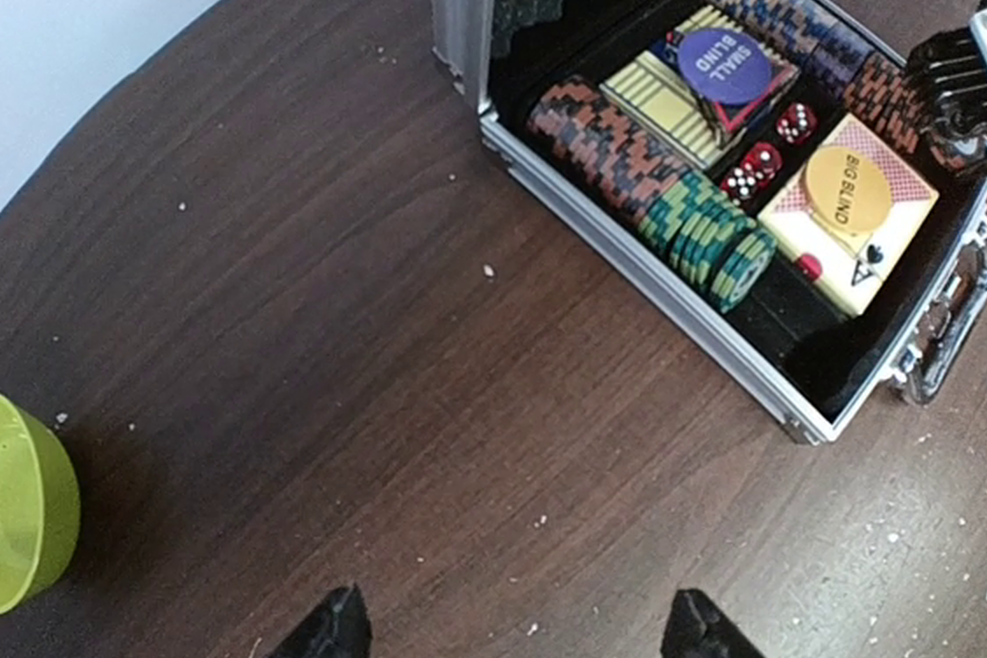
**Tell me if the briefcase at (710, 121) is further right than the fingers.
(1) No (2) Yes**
(2)

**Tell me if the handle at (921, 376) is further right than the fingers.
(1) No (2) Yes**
(2)

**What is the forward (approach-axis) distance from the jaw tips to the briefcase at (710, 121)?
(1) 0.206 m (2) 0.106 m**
(1)

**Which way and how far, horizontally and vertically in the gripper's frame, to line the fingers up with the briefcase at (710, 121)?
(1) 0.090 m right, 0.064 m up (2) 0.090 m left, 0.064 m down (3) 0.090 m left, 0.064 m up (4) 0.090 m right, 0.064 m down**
(1)

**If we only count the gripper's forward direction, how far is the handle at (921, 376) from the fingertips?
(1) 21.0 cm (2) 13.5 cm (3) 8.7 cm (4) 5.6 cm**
(2)

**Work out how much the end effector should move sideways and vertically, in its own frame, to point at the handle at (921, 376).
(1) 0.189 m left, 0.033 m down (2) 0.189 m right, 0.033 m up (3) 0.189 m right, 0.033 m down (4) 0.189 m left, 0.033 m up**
(3)

